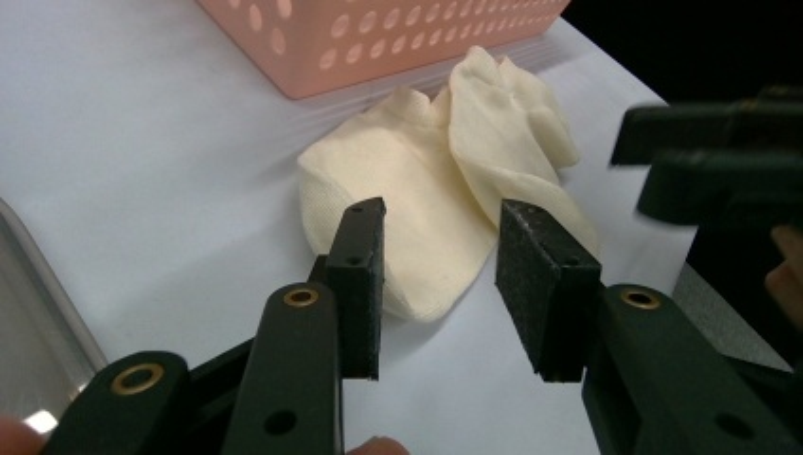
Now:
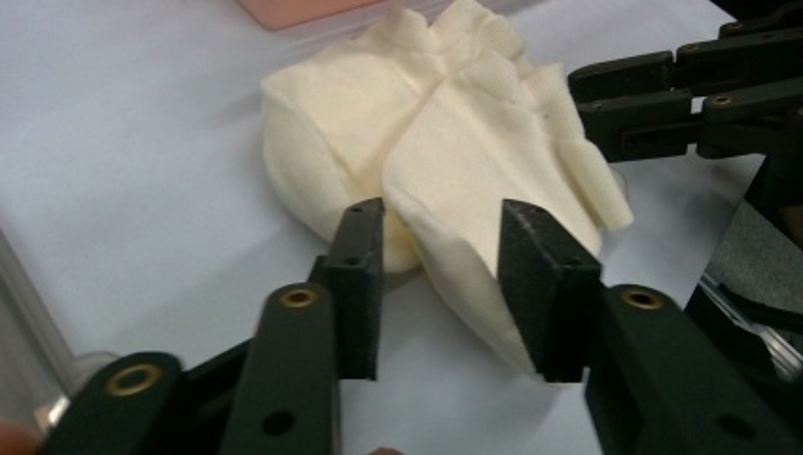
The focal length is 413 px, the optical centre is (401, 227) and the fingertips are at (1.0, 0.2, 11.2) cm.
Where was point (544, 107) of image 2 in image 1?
[526, 169]
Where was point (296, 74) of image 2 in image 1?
[323, 150]
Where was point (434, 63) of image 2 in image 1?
[437, 136]
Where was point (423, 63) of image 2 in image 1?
[427, 136]
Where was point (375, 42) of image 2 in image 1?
[385, 116]
